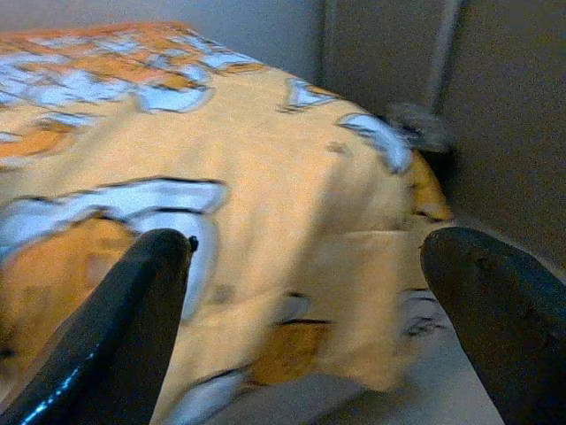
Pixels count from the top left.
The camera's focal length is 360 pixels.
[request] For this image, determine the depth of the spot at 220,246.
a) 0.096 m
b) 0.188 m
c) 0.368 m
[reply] c
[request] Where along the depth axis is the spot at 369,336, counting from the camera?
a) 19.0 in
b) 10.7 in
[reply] a
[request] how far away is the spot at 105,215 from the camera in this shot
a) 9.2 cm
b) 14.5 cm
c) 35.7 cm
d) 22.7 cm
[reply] c
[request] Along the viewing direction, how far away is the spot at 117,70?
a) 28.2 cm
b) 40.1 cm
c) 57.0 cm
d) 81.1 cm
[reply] d
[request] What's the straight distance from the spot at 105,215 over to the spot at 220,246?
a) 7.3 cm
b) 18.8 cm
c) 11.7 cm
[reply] c
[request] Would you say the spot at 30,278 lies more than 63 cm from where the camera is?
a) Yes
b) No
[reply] b
